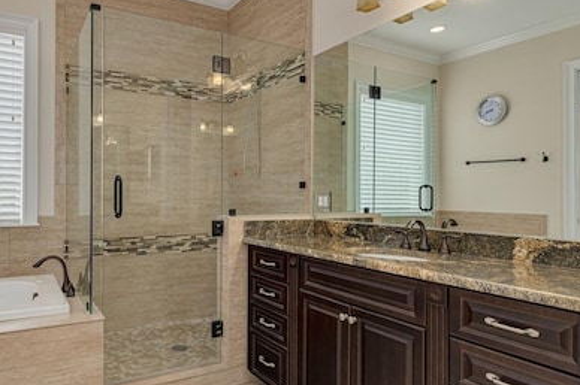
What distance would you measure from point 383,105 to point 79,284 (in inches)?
86.8

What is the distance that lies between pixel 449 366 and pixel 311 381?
0.80 m

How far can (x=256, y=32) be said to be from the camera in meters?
3.41

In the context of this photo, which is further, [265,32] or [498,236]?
[265,32]

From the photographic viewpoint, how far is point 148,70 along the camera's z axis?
9.30 ft

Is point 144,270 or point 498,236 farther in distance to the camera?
point 144,270

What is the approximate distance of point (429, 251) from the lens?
2173 mm

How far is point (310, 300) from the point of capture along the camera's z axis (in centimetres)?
209

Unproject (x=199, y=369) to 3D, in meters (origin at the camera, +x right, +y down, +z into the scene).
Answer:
(-0.55, 1.06, 2.40)

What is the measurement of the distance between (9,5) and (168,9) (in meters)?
1.22

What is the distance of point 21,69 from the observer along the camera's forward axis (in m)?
2.74

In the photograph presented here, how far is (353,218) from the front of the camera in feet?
8.80

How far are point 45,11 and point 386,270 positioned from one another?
2.96 meters

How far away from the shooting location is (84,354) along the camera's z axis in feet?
6.43

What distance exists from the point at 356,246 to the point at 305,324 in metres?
0.51

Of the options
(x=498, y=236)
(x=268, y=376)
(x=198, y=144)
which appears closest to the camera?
(x=498, y=236)

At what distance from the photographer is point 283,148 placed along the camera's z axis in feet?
10.0

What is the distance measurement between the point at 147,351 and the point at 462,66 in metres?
2.40

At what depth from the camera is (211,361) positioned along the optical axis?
8.15ft

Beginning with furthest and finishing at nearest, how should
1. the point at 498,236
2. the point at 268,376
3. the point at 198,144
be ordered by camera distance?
the point at 198,144, the point at 268,376, the point at 498,236

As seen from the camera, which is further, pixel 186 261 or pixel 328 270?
pixel 186 261

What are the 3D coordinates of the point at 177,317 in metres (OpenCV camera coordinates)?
(-0.79, 0.86, 2.76)

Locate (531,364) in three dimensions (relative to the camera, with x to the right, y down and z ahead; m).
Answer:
(0.67, 0.49, 1.30)
